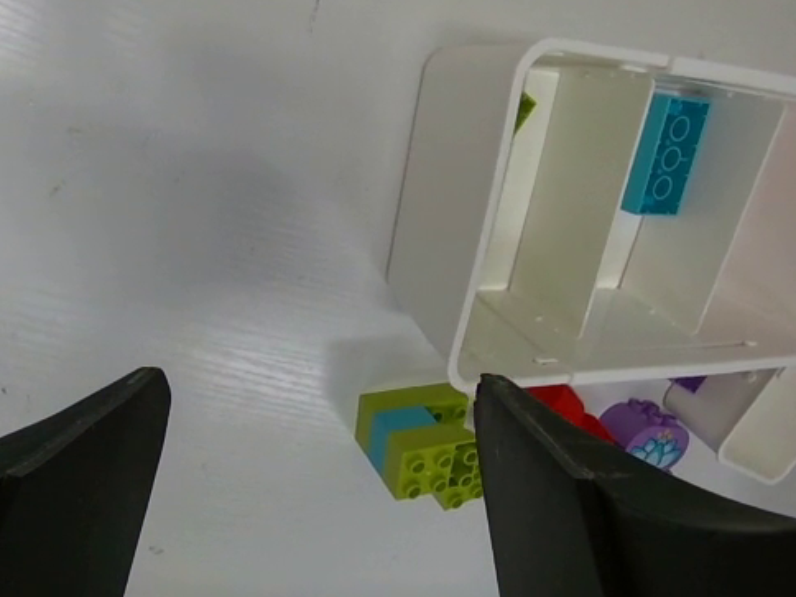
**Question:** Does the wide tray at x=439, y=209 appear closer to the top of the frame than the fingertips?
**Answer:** yes

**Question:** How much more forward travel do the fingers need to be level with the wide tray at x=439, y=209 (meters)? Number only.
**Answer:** 0.133

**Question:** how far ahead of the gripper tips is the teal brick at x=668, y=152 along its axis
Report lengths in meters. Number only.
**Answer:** 0.210

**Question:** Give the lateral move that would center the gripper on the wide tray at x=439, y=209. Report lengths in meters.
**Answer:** 0.049 to the right

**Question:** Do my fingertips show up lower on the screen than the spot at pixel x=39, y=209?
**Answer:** yes

